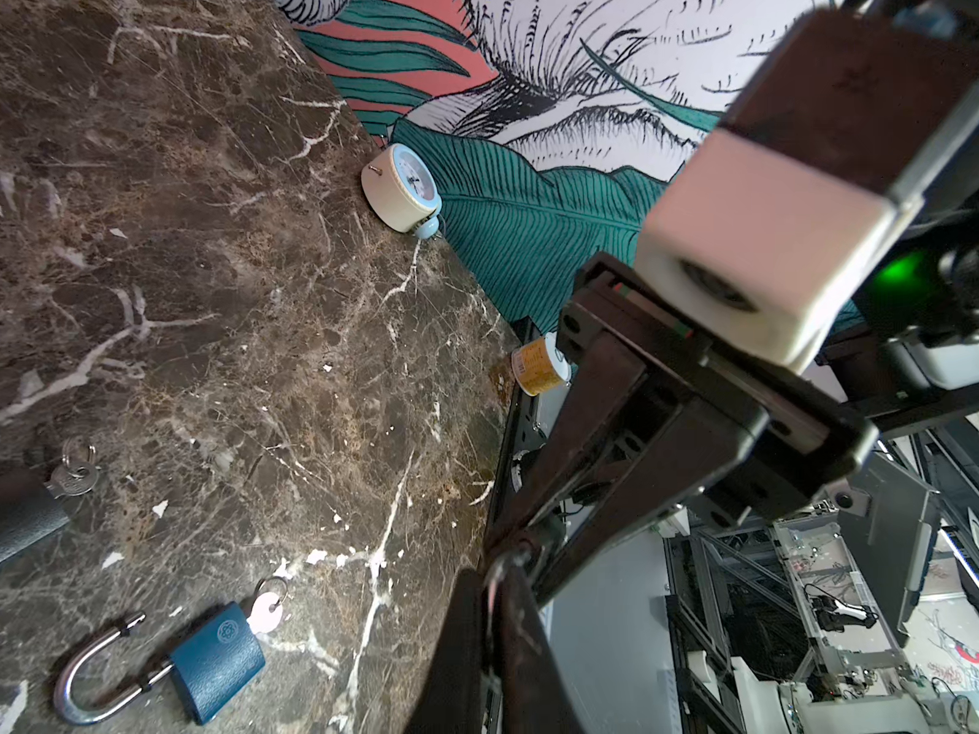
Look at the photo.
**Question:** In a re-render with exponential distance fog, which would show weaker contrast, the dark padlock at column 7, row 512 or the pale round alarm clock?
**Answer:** the pale round alarm clock

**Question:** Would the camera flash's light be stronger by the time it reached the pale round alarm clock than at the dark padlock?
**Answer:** no

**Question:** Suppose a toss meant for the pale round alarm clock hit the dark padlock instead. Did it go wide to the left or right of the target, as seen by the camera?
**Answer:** left

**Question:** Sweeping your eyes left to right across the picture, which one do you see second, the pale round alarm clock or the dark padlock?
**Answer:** the pale round alarm clock

